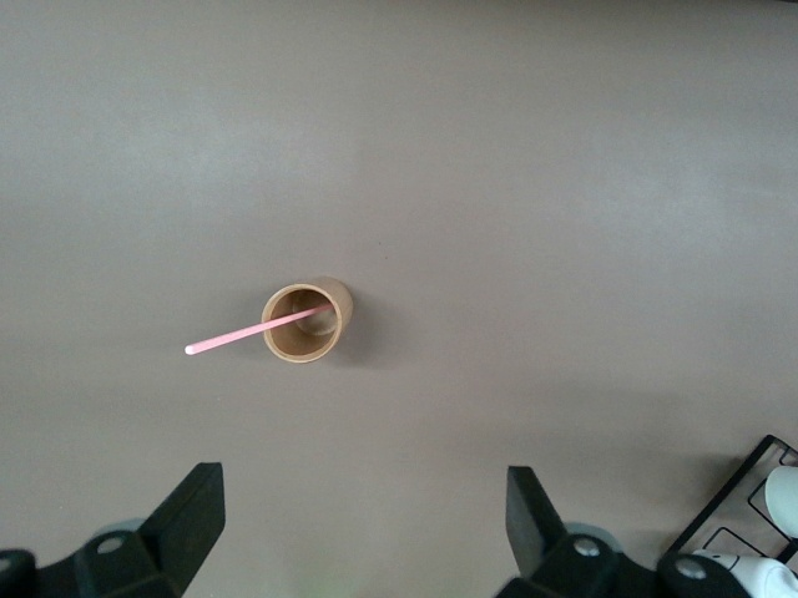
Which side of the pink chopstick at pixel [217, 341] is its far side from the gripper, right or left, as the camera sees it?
left
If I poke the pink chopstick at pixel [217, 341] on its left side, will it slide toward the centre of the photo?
yes
